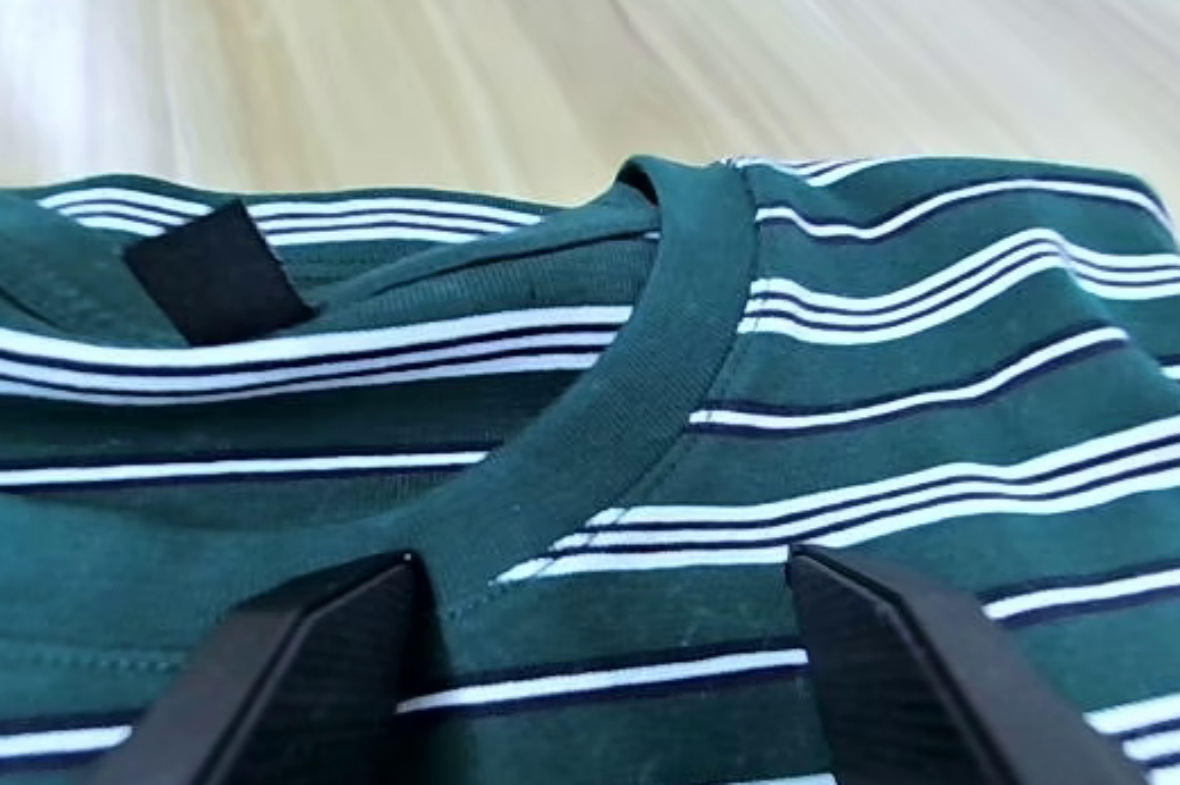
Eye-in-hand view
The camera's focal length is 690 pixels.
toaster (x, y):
Toaster not visible
the round collar at (631, 398) z-depth (millimetres):
115
the small black tag measured width (millimetres):
19
